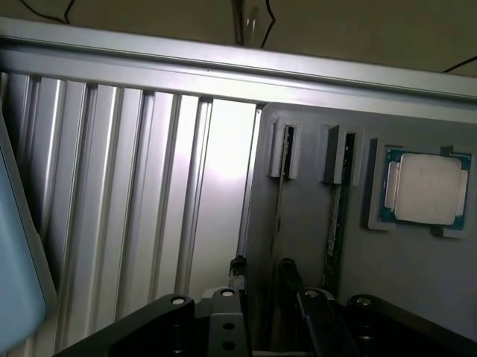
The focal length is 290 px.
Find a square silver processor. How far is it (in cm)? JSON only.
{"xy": [426, 189], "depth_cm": 17.6}
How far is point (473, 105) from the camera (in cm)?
19.8
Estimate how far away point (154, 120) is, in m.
0.199
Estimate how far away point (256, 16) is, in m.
1.032
